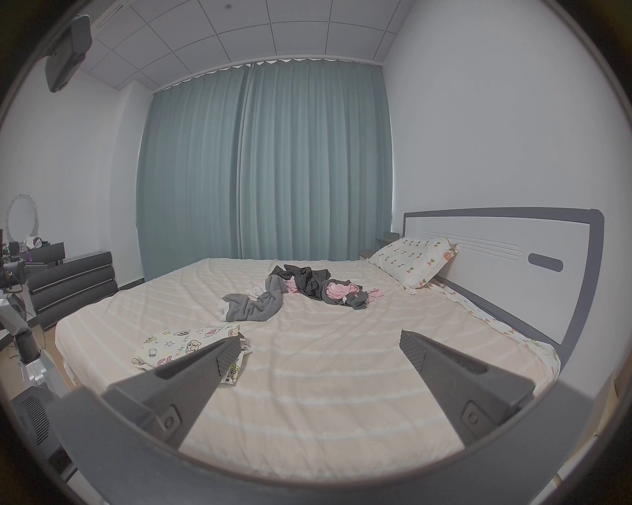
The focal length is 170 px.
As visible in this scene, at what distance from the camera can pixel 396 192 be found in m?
1.626

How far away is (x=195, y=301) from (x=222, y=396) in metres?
0.543

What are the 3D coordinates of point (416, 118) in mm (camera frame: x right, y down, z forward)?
(851, -1139, 1078)

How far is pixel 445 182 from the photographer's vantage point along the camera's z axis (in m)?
0.886

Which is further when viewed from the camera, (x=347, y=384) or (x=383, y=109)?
(x=383, y=109)

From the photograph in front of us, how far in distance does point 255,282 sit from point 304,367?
682 millimetres

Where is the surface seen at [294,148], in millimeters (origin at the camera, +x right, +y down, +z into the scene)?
(-221, -1098, 1609)

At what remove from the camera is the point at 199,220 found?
168.1 cm

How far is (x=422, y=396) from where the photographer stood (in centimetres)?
25.8

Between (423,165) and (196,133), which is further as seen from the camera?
(196,133)

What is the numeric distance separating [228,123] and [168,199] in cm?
115.0

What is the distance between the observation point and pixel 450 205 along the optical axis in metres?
0.866

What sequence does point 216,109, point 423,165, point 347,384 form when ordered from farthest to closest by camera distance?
point 216,109 > point 423,165 > point 347,384

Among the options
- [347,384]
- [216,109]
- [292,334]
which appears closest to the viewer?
[347,384]

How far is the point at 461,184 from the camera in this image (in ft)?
2.456

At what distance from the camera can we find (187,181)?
159.6cm

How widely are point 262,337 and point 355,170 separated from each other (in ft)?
5.745

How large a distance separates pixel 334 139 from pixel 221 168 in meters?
1.264

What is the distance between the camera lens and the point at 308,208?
1729 millimetres

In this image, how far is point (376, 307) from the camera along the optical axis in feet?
2.243

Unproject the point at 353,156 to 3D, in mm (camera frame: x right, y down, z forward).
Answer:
(400, -1033, 1648)

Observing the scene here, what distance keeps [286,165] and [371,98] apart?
1310 millimetres

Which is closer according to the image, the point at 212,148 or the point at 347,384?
the point at 347,384
